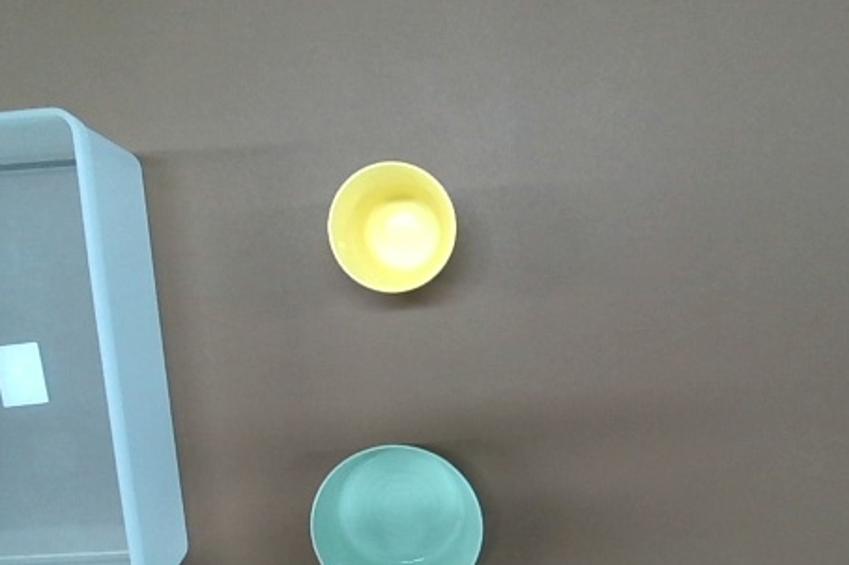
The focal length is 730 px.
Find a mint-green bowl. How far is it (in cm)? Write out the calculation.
Pixel: (397, 517)
Edge pixels: (311, 527), (481, 527)
Span in the image = 481 - 311 = 170 px
Real span ≈ 12.2 cm
Distance = focal length × real span / span in the image = 730 × 12.2 / 170 = 52.4 cm
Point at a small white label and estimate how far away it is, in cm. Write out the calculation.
Pixel: (19, 360)
Edge pixels: (14, 345), (26, 405)
Span in the image = √((26 - 14)² + (405 - 345)²) = 61 px
Real span ≈ 4.6 cm
Distance = focal length × real span / span in the image = 730 × 4.6 / 61 = 55.0 cm
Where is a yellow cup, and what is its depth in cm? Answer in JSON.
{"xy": [393, 223], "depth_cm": 51.2}
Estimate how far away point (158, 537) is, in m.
0.492
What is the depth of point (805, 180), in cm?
49.9
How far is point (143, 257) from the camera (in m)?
0.504
